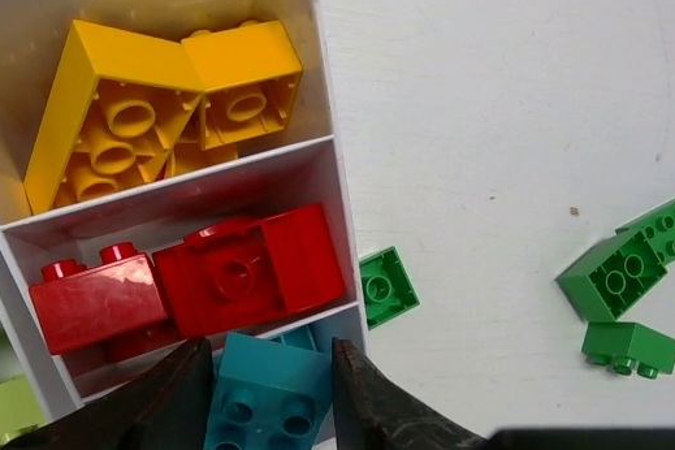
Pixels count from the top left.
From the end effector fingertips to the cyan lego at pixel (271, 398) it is 0.6 in.
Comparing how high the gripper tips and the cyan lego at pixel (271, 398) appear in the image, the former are higher.
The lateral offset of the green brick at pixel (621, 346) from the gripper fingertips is 7.3 in right.
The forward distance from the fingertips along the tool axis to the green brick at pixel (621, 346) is 2.8 in.
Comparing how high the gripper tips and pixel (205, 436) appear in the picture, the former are higher.
